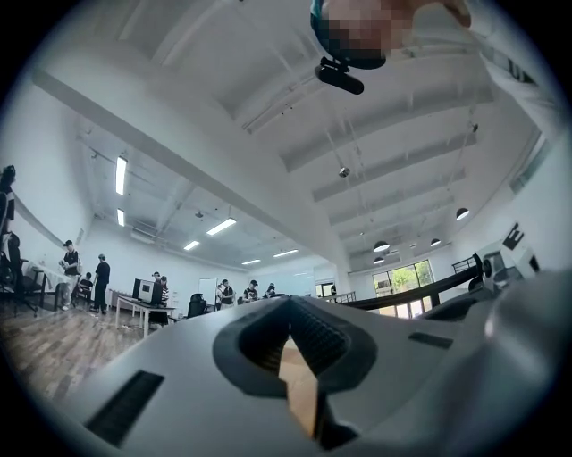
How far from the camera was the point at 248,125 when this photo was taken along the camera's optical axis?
1729 mm

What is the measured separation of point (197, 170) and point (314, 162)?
236.4 centimetres

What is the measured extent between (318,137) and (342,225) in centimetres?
330.9

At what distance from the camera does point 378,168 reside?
2845 mm

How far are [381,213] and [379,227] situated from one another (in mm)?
741

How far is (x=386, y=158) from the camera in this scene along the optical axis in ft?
8.421

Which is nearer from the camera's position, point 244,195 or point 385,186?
point 244,195

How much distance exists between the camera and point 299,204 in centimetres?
278.4

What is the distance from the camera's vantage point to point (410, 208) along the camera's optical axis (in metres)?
3.880

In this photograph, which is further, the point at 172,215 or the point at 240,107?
the point at 172,215

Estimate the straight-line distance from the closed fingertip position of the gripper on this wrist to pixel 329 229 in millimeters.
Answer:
4411

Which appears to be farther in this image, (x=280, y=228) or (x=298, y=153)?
(x=298, y=153)

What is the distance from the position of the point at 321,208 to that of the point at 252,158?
284.3cm

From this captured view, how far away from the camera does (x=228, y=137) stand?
1.454 meters

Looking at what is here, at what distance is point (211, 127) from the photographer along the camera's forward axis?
1243 millimetres

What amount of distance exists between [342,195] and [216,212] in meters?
3.745

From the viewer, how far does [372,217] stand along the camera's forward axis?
14.088ft

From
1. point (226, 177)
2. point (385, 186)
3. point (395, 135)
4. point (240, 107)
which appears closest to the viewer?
point (226, 177)

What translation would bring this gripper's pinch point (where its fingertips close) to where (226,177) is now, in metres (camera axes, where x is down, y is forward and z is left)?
(-0.617, 1.208, 0.647)

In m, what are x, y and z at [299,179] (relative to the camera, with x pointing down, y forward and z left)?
(-1.212, 3.141, -0.332)

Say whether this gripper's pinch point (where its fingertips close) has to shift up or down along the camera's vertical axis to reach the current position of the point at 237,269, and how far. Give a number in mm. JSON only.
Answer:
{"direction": "down", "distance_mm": 1778}

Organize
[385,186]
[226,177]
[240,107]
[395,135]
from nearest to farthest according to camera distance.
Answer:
1. [226,177]
2. [240,107]
3. [395,135]
4. [385,186]

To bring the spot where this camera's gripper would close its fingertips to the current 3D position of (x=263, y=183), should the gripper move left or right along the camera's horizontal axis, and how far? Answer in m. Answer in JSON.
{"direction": "left", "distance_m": 0.341}

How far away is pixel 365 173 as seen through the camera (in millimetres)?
3020

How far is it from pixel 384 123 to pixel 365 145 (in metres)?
0.652

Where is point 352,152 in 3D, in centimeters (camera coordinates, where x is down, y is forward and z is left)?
(-166.4, 247.5, -142.3)

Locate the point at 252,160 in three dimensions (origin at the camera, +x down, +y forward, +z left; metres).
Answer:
(-1.002, 1.779, 0.485)
